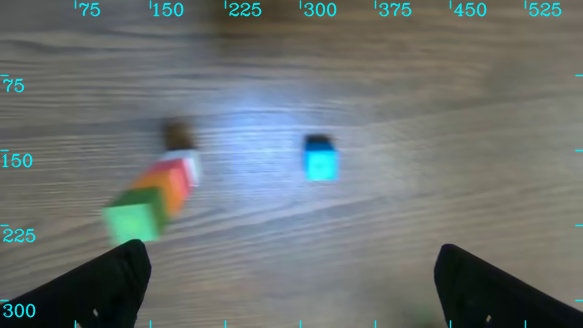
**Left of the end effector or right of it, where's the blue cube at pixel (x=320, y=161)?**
Right.

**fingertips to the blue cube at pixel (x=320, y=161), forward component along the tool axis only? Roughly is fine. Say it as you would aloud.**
One hundred forty-nine millimetres.

